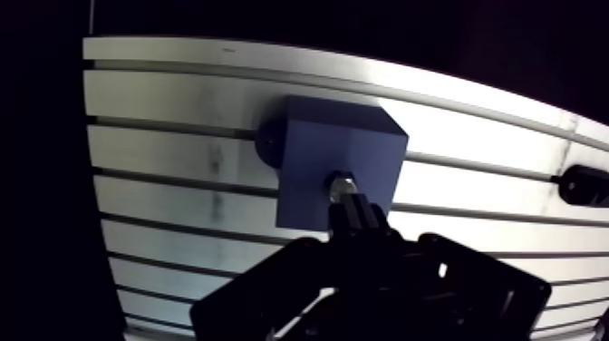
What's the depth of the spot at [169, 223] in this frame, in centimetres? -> Close to 32.1 centimetres.
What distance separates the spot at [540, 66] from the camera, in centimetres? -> It's roughly 24.5 centimetres from the lens.
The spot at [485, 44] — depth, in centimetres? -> 24.1 centimetres.
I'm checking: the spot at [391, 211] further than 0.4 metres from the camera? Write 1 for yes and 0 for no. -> 0
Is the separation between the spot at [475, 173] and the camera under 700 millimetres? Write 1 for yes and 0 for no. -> 1
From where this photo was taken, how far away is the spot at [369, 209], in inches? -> Somewhere near 6.2 inches.
